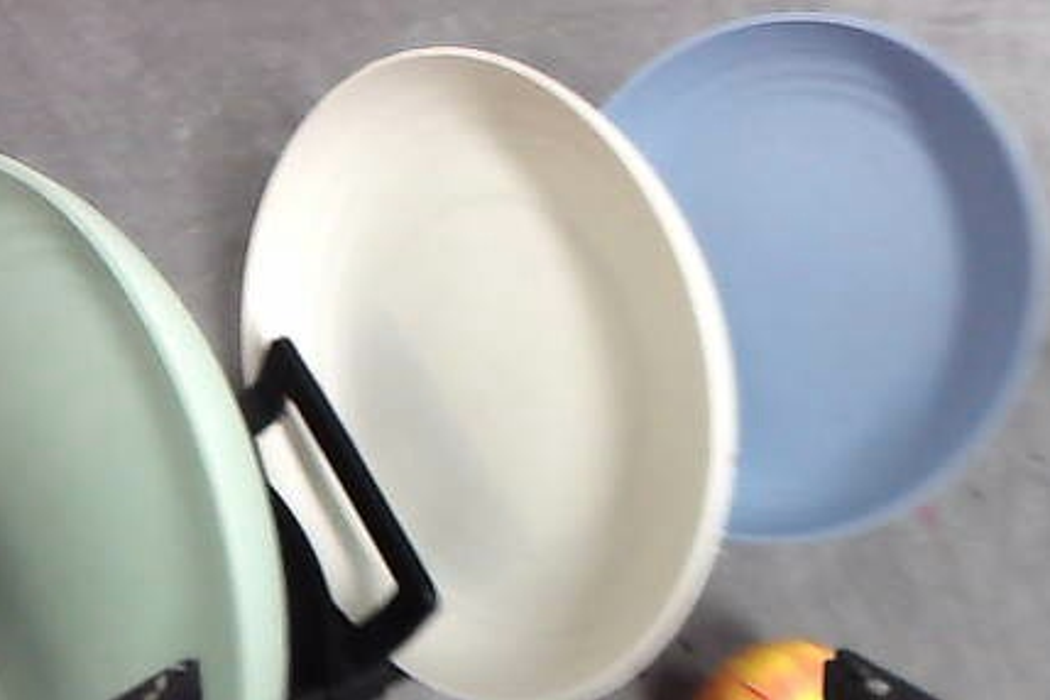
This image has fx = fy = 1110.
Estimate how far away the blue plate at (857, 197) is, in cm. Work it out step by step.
Physical size ≈ 19.2 cm
Edges: (781, 14), (922, 496)
Size in the image = √((922 - 781)² + (496 - 14)²) = 502 px
Distance from the camera = focal length × physical size / size in the image = 1110 × 19.2 / 502 = 42.5 cm
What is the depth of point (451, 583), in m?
0.383
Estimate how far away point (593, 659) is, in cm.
33.2
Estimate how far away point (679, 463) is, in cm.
30.3
